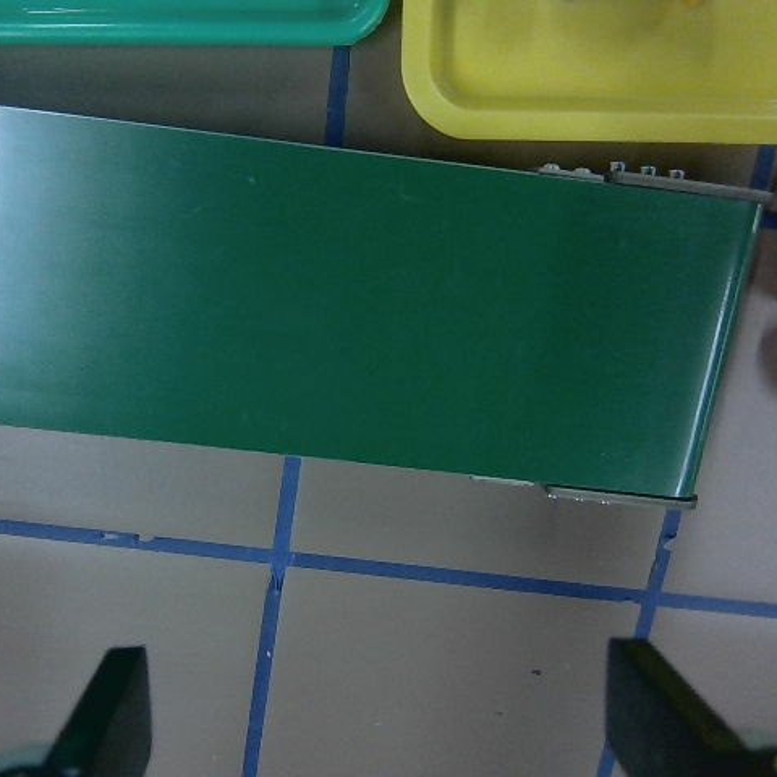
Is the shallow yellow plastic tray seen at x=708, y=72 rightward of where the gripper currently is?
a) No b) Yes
b
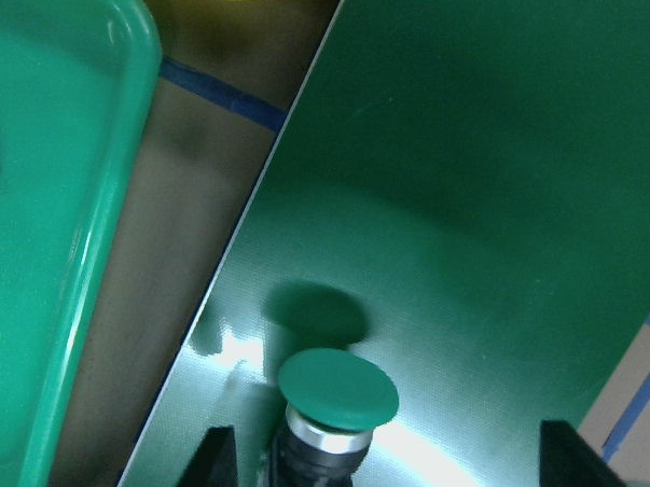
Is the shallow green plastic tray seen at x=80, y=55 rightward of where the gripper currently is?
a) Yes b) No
b
